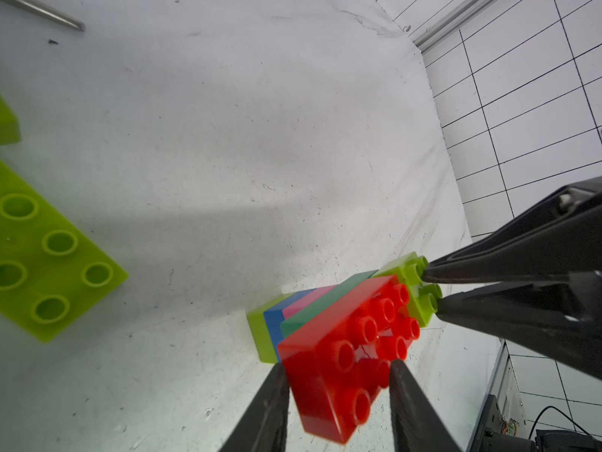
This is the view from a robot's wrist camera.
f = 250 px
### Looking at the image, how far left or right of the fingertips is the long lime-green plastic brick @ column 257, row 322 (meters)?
The lateral move that lines the hand up with the long lime-green plastic brick @ column 257, row 322 is 0.047 meters to the left.

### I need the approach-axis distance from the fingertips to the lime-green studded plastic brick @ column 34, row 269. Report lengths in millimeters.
Along the tool axis, the lime-green studded plastic brick @ column 34, row 269 sits beyond the tool tip by 12 millimeters.

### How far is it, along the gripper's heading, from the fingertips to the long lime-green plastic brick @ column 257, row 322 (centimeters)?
For the fingertips to be even with the long lime-green plastic brick @ column 257, row 322, the arm must advance 5.2 centimeters.

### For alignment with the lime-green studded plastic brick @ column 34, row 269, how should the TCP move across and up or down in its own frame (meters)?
To line the gripper up with the lime-green studded plastic brick @ column 34, row 269 in its own frame, it should move 0.107 meters to the left and 0.035 meters up.

